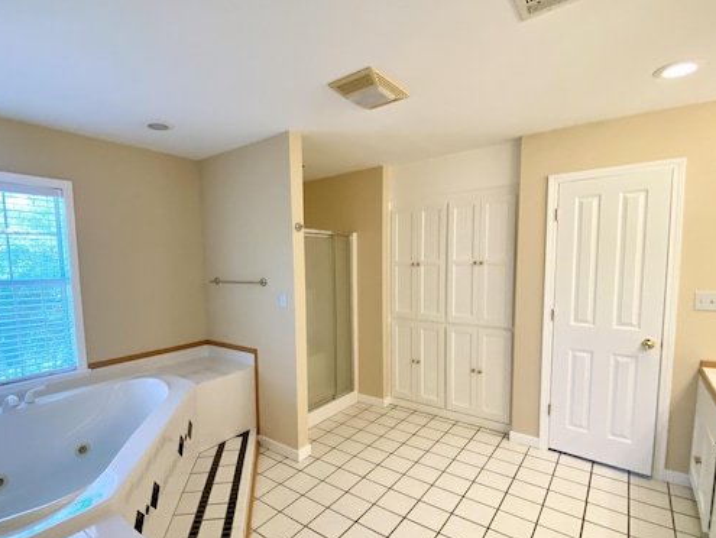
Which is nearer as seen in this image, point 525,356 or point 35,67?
point 35,67

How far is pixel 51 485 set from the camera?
73.8 inches

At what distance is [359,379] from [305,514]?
5.97ft

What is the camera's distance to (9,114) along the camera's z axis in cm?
199

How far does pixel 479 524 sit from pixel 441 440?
3.13ft

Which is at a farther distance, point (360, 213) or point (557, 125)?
point (360, 213)

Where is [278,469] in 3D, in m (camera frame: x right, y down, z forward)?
(-0.56, 1.39, 2.40)

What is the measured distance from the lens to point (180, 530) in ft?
5.25

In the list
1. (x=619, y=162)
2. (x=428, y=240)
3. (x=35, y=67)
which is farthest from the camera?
(x=428, y=240)

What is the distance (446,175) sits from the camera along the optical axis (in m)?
3.28

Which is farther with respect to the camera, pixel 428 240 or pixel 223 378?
pixel 428 240

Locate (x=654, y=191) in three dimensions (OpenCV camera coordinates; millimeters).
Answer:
(1720, -434, 2449)

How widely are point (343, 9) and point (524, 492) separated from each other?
2618 mm

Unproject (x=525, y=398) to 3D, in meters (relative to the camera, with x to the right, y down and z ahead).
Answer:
(1.23, 0.98, 2.85)

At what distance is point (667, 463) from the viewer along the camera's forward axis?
2.42 meters

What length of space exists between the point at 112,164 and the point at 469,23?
241 cm

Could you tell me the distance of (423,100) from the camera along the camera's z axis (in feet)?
7.07

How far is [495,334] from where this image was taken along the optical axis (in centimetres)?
308

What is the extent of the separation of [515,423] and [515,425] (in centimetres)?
2

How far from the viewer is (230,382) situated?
262 centimetres

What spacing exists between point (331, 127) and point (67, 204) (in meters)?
1.81

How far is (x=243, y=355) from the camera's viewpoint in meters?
2.87

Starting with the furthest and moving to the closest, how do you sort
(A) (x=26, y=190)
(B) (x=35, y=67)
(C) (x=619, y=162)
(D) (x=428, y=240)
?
(D) (x=428, y=240), (C) (x=619, y=162), (A) (x=26, y=190), (B) (x=35, y=67)
